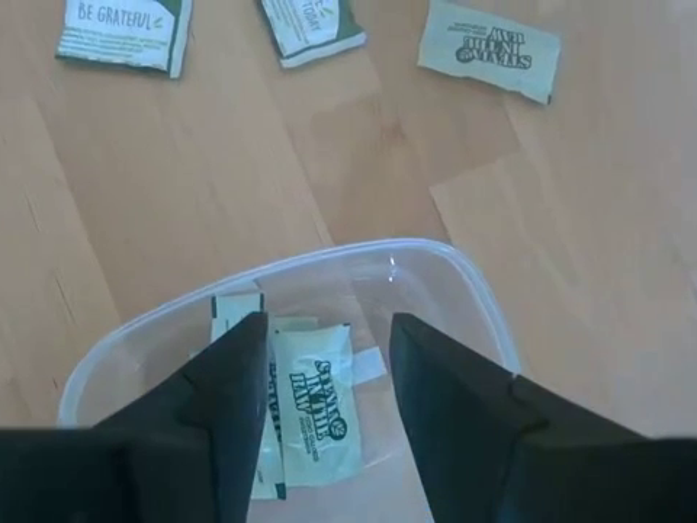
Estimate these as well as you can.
In a straight line, how far is the bin at (431, 273) from the fingertips? 106 mm
